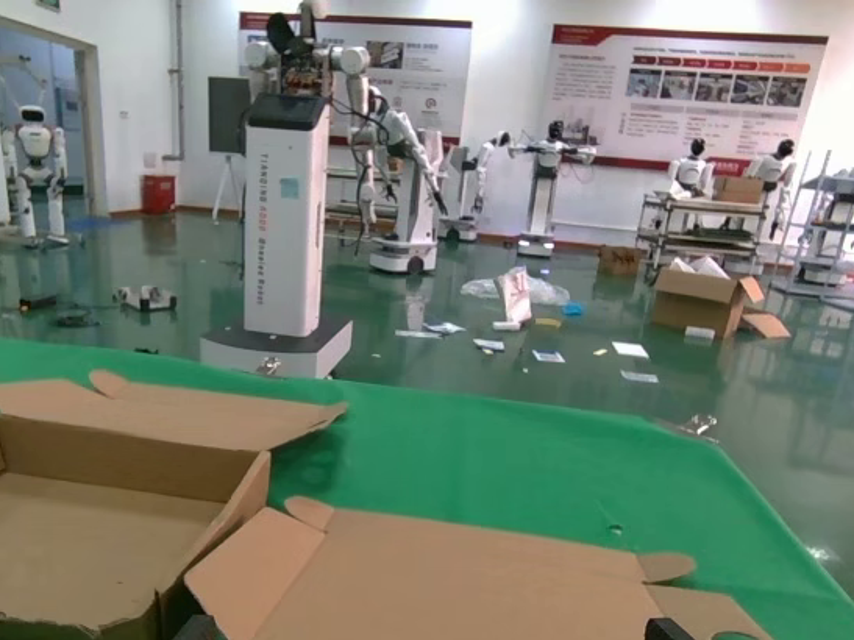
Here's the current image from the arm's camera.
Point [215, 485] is 17mm above the table.
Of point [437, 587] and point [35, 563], point [437, 587] is higher.
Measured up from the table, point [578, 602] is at 24mm.
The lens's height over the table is 290mm.
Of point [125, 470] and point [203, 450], point [125, 470] is lower.
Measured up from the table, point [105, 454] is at 31mm.
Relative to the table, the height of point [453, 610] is 37mm.
